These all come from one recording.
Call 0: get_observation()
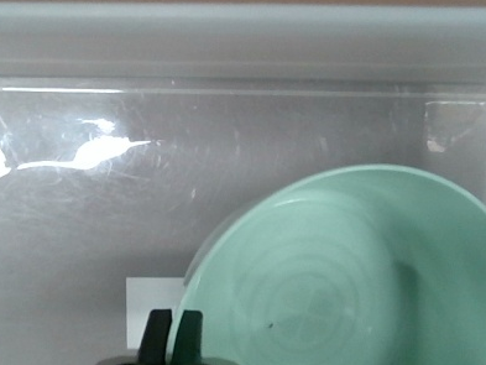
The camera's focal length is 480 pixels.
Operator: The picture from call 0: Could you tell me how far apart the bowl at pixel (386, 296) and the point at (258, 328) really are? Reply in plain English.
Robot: The straight-line distance between the bowl at pixel (386, 296) and the point at (258, 328) is 5.5 cm.
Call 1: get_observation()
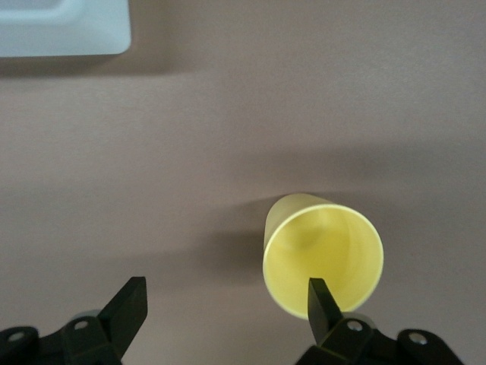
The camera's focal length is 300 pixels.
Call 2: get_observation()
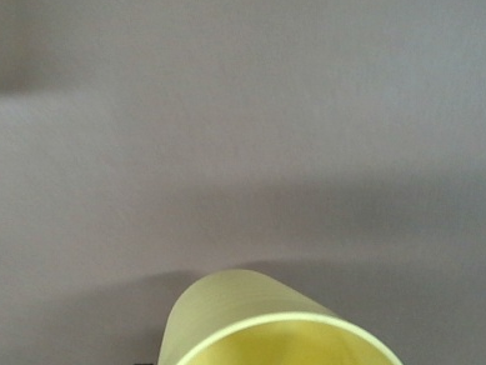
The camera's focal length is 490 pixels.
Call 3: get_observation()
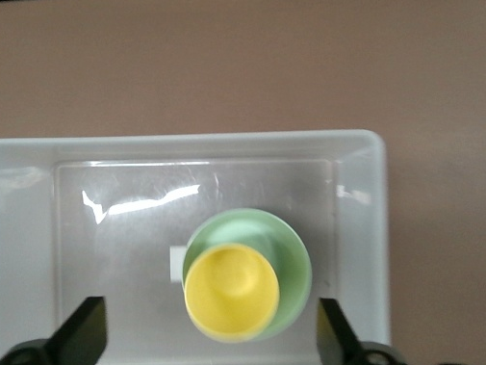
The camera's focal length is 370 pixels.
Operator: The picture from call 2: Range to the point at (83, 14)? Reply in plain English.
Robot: In camera coordinates, the point at (83, 14) has a depth of 21.6 cm.
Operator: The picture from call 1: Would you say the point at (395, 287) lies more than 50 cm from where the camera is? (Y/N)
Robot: N.
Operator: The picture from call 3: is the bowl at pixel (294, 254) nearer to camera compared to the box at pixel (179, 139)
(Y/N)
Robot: N.
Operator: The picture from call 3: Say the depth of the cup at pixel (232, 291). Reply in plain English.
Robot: The cup at pixel (232, 291) sits 31.4 cm from the camera.
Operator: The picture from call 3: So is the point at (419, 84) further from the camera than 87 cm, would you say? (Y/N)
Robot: N.
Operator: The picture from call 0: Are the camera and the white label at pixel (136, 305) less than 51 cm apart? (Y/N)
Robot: Y.
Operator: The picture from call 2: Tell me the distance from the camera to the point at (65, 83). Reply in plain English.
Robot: Looking through the camera, the point at (65, 83) is about 21.6 cm away.
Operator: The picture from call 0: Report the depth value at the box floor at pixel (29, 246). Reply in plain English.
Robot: The camera sees the box floor at pixel (29, 246) at a depth of 21.8 cm.
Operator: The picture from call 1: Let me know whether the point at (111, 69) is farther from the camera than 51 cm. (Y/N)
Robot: N.
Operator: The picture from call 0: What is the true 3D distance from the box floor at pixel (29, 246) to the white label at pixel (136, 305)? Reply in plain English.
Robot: distance from the box floor at pixel (29, 246) to the white label at pixel (136, 305) is roughly 5.8 cm
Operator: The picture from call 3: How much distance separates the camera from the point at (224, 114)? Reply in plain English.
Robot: The point at (224, 114) sits 38.7 cm from the camera.
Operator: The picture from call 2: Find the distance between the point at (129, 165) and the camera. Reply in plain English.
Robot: The image puts the point at (129, 165) at a depth of 22.3 cm.
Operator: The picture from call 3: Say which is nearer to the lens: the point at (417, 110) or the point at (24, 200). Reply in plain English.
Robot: Out of the point at (417, 110) and the point at (24, 200), closest to the camera is the point at (24, 200).
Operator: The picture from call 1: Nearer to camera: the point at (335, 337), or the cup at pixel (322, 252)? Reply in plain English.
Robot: In the comparison between the point at (335, 337) and the cup at pixel (322, 252), the closer to the camera is the point at (335, 337).
